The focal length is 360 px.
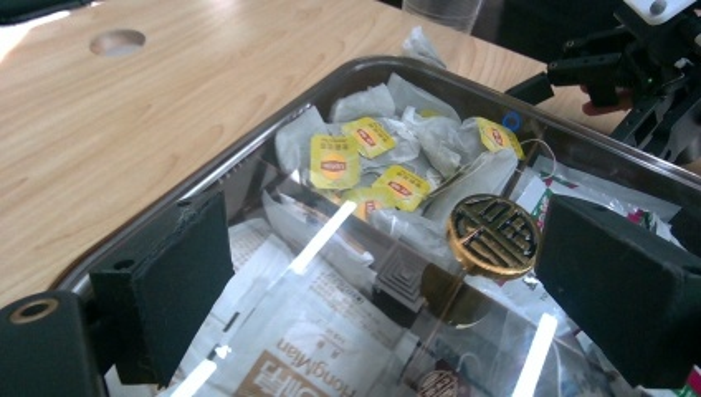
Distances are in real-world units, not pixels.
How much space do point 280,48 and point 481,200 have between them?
294 millimetres

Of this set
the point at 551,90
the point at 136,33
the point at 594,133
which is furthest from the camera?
the point at 136,33

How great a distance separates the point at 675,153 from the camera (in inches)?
8.53

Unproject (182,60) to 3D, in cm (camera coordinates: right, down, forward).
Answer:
(-15.7, -12.9, 33.3)

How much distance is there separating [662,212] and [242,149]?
238 millimetres

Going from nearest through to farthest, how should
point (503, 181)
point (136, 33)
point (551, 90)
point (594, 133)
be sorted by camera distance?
point (503, 181)
point (594, 133)
point (551, 90)
point (136, 33)

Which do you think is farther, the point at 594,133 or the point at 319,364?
the point at 594,133

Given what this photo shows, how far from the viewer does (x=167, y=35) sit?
14.09 inches

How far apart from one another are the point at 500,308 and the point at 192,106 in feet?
0.88

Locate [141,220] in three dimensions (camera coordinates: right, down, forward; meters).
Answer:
(-0.086, 0.009, 0.146)

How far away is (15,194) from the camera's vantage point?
23.1 centimetres

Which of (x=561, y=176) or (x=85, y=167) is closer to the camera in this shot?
(x=561, y=176)

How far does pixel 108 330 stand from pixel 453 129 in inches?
7.77

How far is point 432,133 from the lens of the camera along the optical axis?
0.720 feet

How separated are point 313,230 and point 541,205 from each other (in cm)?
11.2

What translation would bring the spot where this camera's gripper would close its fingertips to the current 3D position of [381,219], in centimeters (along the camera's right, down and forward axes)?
(0.5, 0.2, 5.9)

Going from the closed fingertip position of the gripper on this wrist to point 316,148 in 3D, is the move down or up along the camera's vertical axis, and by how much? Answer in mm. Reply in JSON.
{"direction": "up", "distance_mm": 37}

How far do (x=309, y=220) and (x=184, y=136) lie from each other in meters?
0.16

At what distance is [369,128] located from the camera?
0.758ft

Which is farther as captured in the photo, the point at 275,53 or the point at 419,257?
the point at 275,53

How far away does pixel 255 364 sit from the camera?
0.464 feet

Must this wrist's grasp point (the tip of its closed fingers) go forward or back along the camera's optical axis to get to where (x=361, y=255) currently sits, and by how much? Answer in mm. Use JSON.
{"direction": "forward", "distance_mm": 50}

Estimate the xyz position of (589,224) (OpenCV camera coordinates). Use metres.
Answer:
(0.052, 0.006, 0.077)

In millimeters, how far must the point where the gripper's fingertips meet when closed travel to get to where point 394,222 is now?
59

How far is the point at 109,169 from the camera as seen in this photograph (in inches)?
9.76

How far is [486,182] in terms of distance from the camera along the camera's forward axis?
18.7 centimetres

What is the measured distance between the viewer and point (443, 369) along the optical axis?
0.14m
